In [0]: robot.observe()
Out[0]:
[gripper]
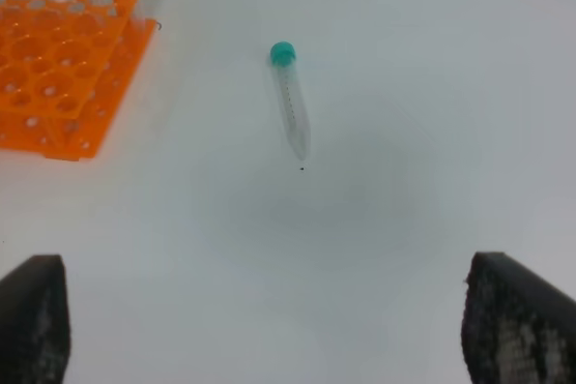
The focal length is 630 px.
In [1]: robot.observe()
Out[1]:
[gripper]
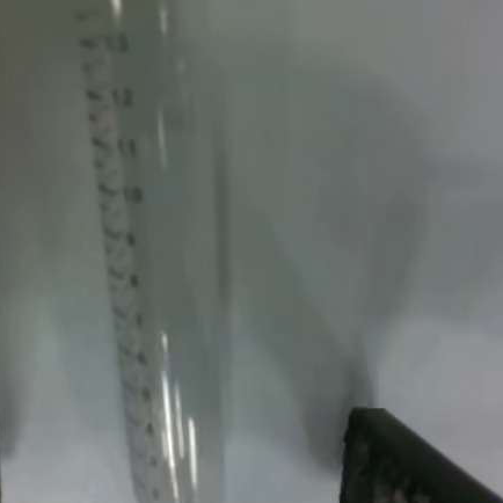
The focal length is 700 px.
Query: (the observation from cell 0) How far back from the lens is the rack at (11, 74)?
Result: around 44.4 cm
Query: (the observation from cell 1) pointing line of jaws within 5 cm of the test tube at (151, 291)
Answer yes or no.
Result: yes
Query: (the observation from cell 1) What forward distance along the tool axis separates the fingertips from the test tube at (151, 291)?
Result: around 0.9 cm
